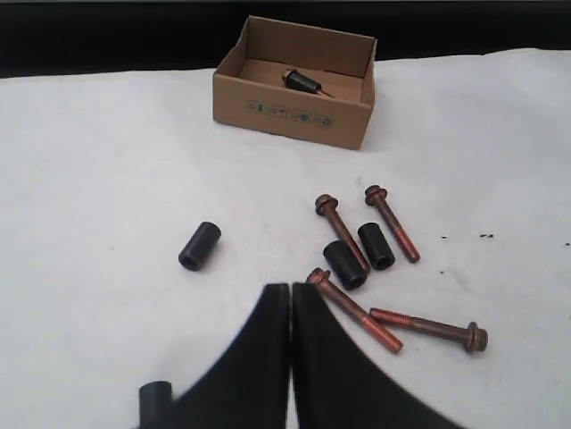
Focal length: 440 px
Let me know the depth of the point at [131, 130]. Use mm. Tell me briefly. Approximately 413mm.
Determine whether the point at [119, 367] is positioned farther from the camera than the point at [300, 323]. (yes/no) yes
Say the depth of the point at [393, 302]. Use mm. Answer in a sentence. I'd estimate 306mm.
